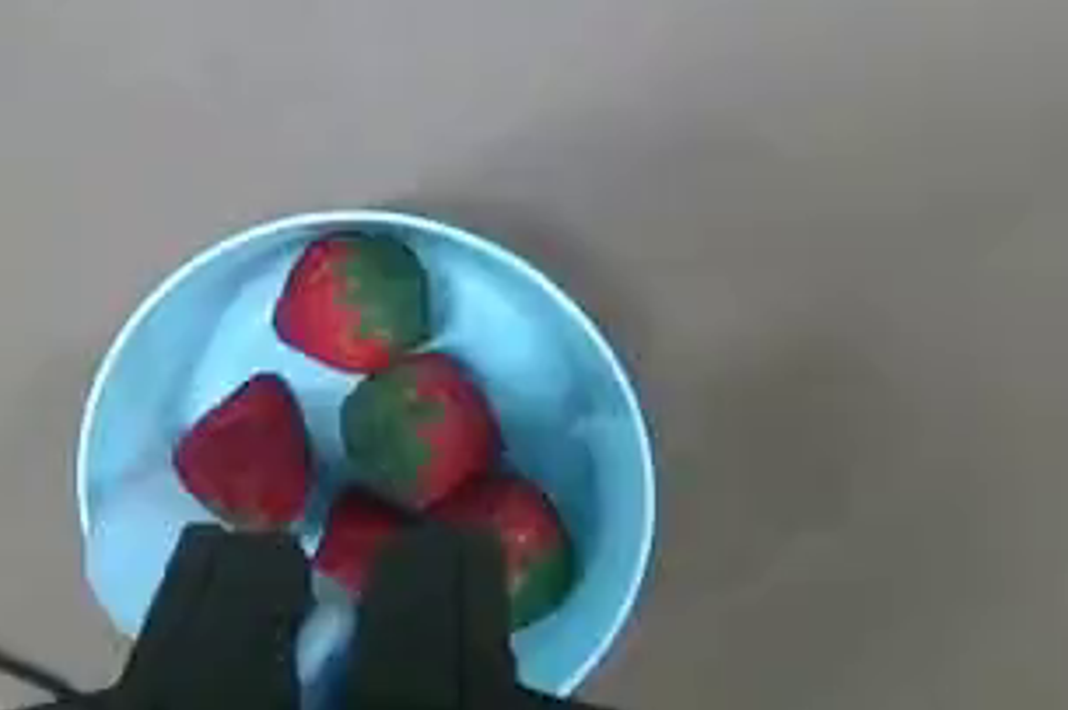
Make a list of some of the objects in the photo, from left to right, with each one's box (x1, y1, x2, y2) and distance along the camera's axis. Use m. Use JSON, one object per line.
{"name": "red strawberry", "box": [172, 374, 312, 528], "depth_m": 0.306}
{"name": "red strawberry", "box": [273, 231, 431, 374], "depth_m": 0.284}
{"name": "red strawberry", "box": [315, 486, 410, 595], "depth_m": 0.305}
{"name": "red strawberry", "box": [340, 353, 501, 511], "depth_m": 0.286}
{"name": "red strawberry", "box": [434, 472, 574, 630], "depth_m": 0.292}

